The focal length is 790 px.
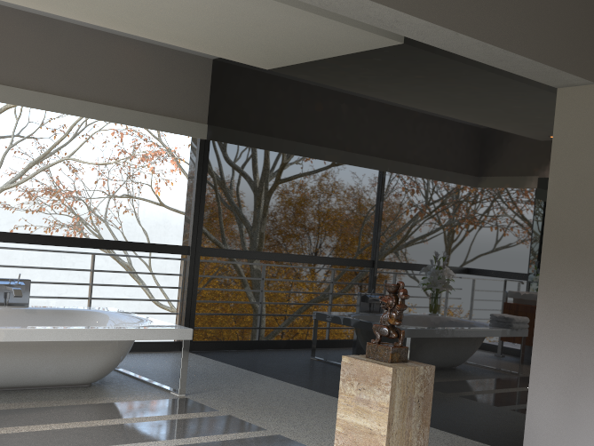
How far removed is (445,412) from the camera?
543 cm

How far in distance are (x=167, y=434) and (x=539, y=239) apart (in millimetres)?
2599

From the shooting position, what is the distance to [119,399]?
18.0ft

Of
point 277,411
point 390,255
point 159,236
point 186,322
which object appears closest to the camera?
point 277,411

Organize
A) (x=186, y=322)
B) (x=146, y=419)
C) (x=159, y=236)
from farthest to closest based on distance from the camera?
(x=159, y=236) > (x=186, y=322) > (x=146, y=419)

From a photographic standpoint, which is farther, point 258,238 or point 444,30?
point 258,238

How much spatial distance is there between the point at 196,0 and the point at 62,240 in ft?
9.28

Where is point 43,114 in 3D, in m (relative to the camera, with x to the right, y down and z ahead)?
(-2.86, -1.22, 8.86)

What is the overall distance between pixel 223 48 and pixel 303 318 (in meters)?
2.37

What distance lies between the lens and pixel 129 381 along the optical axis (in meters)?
6.15

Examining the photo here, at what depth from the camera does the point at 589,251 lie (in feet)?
15.5

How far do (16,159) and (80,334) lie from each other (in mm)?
3858

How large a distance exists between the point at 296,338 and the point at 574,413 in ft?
8.59

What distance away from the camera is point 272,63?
279 inches

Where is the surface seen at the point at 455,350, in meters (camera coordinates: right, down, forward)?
(1.09, 0.88, 5.41)

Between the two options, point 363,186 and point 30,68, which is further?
point 30,68

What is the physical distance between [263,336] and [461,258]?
2.30 meters

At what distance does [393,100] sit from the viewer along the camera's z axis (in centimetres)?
608

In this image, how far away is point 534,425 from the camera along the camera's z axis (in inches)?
193

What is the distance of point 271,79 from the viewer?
7.30 m

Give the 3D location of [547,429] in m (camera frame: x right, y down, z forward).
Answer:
(1.54, 1.27, 4.82)

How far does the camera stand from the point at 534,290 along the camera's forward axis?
4991 mm

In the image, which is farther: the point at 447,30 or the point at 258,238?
the point at 258,238
